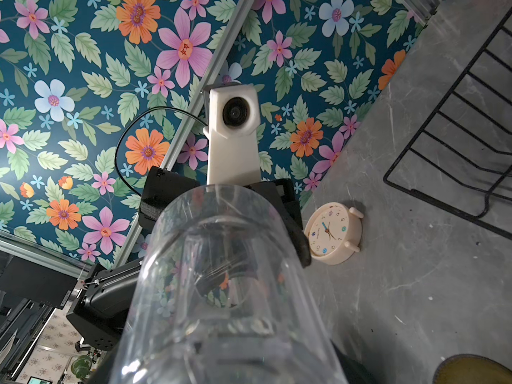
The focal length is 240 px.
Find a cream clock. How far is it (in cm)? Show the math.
Pixel: (334, 225)
Endpoints: (329, 264), (336, 202)
Size in pixels = √((336 − 329)² + (264 − 202)²) = 62 px
True size ≈ 12.9 cm
Depth = focal length × true size ÷ size in pixels = 240 × 12.9 ÷ 62 = 49.9 cm
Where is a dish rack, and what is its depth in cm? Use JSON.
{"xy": [503, 186], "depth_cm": 31.6}
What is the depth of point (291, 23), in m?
0.585
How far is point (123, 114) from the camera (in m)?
0.614
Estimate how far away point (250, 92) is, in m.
0.173
